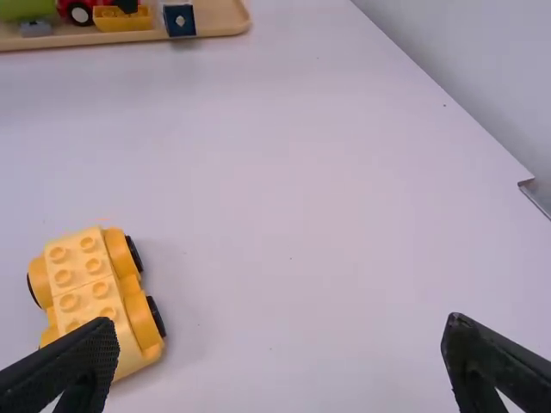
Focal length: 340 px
Tell me the distance from the camera to pixel (187, 193).
A) 0.278 m
B) 0.140 m
C) 0.197 m
D) 0.392 m
A
What depth would a depth sensor at the camera report for pixel (156, 272)?
A) 0.234 m
B) 0.085 m
C) 0.051 m
D) 0.141 m
A
How distant is pixel (187, 193) from pixel (156, 272)?
A) 0.073 m
B) 0.034 m
C) 0.159 m
A
How far does pixel (46, 320) sit from pixel (343, 335)?
A) 0.386 m
B) 0.188 m
C) 0.794 m
B
Camera distance of pixel (343, 335)?
A) 0.219 m
B) 0.122 m
C) 0.068 m
A
what is distance of pixel (196, 247) to the camera
A) 0.135 m
B) 0.249 m
B
